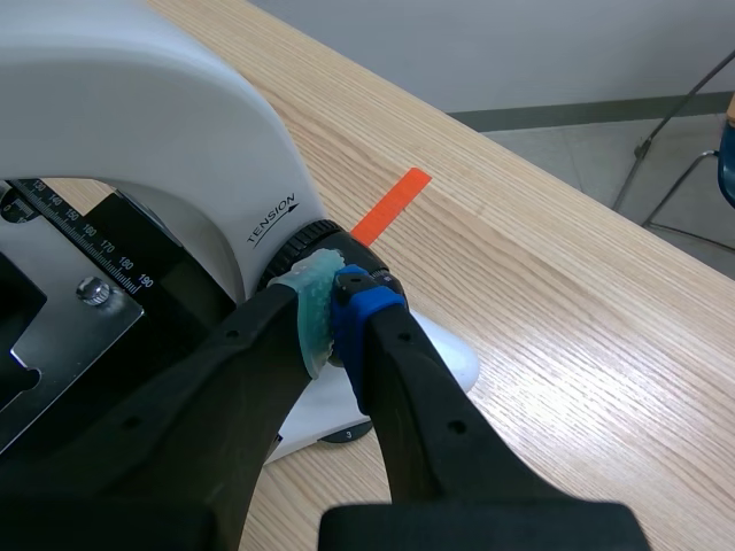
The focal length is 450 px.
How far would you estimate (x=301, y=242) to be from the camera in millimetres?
193

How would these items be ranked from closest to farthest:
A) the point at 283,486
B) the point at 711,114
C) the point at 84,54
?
the point at 84,54, the point at 283,486, the point at 711,114

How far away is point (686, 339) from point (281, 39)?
18.60 inches

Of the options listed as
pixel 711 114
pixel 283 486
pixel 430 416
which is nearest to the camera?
pixel 430 416

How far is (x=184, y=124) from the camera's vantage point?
0.120 meters

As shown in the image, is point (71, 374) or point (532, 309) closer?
point (71, 374)

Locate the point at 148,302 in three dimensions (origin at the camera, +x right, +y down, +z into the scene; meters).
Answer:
(-0.073, 0.010, 0.145)

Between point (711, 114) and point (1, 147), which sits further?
point (711, 114)

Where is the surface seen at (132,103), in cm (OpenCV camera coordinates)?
(-5.7, -4.0, 10.5)

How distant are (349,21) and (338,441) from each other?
1048mm

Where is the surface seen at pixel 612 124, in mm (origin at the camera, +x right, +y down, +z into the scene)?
(798, -499, 1493)

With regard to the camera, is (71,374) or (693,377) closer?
(71,374)

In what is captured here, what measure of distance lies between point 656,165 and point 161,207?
1.638 metres

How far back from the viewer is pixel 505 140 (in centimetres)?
146.9

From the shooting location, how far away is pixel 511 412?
31.5 centimetres

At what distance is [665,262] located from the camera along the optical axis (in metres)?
0.360

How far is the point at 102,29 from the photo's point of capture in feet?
0.314

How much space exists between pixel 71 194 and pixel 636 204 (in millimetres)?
1446

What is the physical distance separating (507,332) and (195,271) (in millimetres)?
244

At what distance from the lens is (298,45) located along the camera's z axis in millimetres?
476

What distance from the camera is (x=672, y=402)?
31.5 centimetres

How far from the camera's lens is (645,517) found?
0.286 metres
